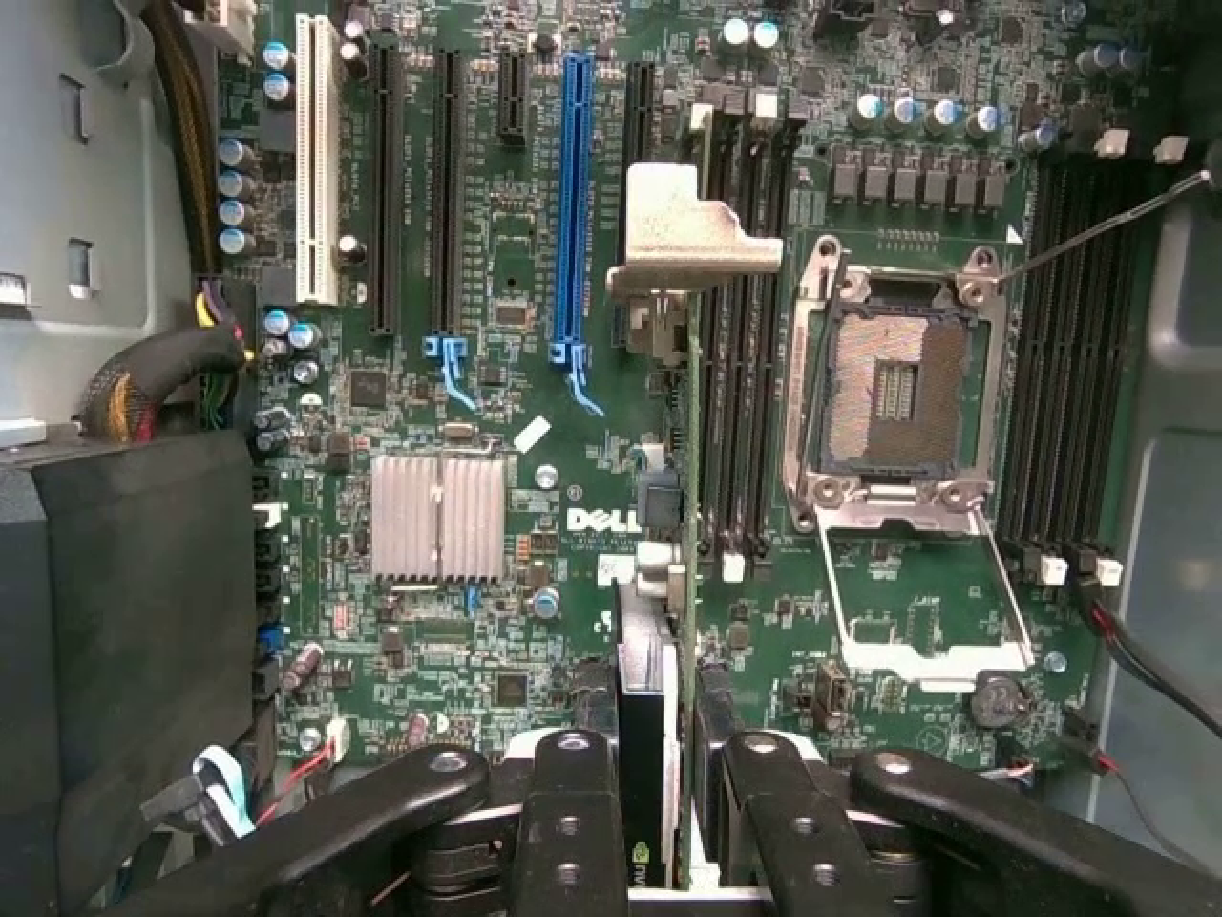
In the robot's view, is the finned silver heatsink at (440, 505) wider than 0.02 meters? Yes
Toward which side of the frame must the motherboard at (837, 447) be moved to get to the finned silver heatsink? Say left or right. Left
